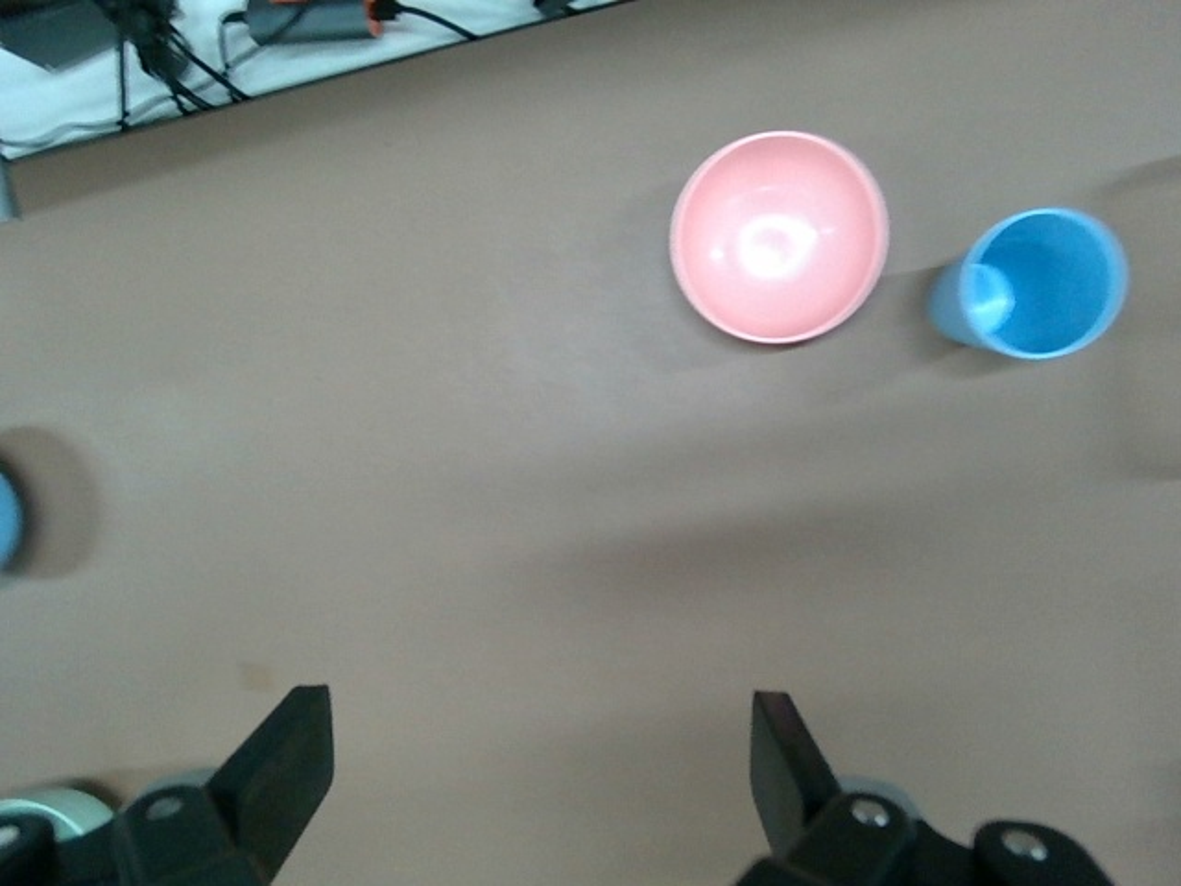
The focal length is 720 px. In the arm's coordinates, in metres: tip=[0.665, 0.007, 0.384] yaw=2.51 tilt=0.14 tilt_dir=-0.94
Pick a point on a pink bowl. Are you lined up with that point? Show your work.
Pink bowl: at (777, 239)
Spot straight below the gripper: (644, 486)
Error right in the image ≈ 0.097 m
Error up in the image ≈ 0.179 m
Image right, in the arm's axes = (cos(yaw), sin(yaw)) = (cos(2.51), sin(2.51)) = (-0.807, 0.590)
Image up, in the arm's axes = (-sin(yaw), cos(yaw)) = (-0.590, -0.807)
Move = error right * image right + error up * image up = 0.097 * (-0.807, 0.590) + 0.179 * (-0.590, -0.807) = (-0.184, -0.087) m
Target = tip + move = (0.665, 0.007) + (-0.184, -0.087) = (0.481, -0.080) m
Distance to move = sqrt((-0.184)^2 + (-0.087)^2) = 0.204 m
Lined up (within 0.02 m)? 0.204 >= 0.02, so no
